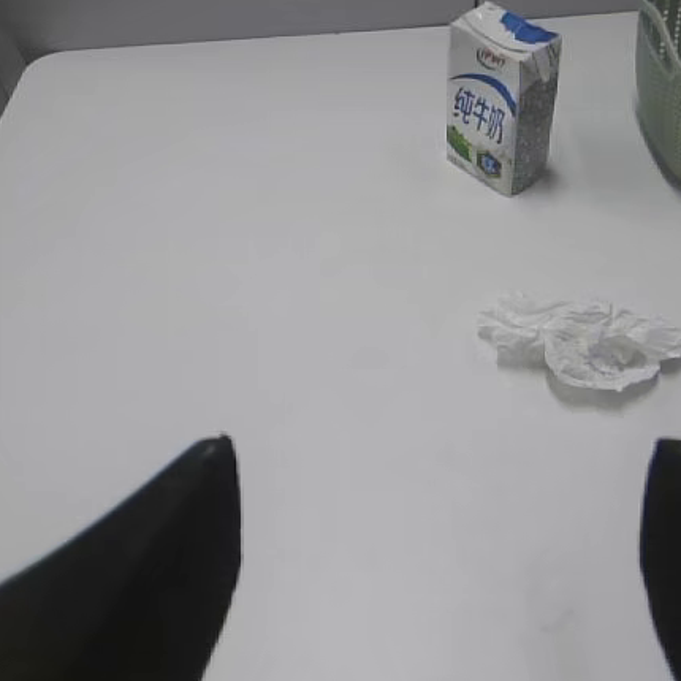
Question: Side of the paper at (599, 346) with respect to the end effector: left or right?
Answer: right

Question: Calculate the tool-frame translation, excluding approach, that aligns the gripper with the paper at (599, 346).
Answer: 3.6 in right and 4.1 in down

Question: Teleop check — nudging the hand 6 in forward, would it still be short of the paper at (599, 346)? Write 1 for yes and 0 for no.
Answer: 1

